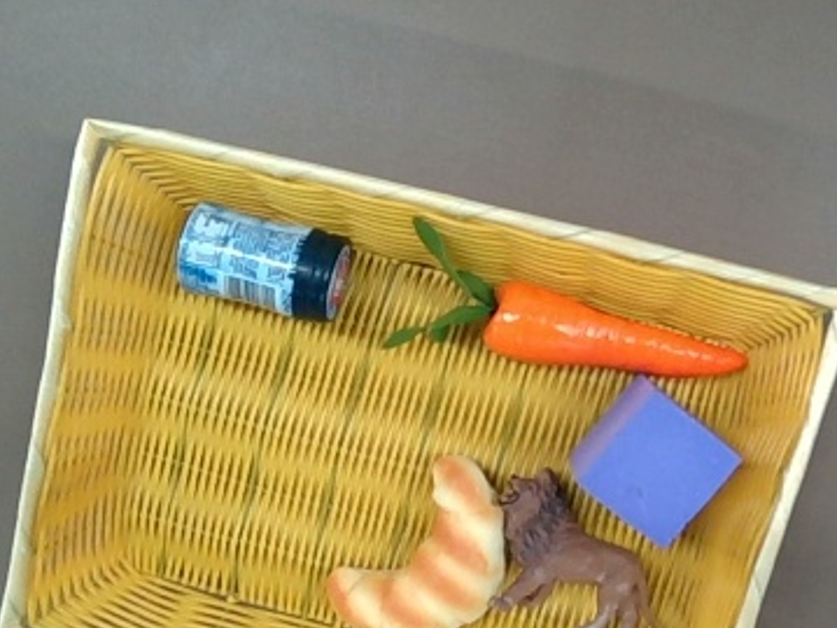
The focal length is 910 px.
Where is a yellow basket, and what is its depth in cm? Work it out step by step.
Pixel: (50, 421)
Endpoints: (40, 391), (772, 561)
Span in pixels = √((772 − 40)² + (561 − 391)²) = 751 px
Real span ≈ 38.3 cm
Depth = focal length × real span / span in pixels = 910 × 38.3 / 751 = 46.4 cm
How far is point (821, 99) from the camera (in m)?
0.494
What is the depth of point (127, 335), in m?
0.493
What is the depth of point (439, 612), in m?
0.495
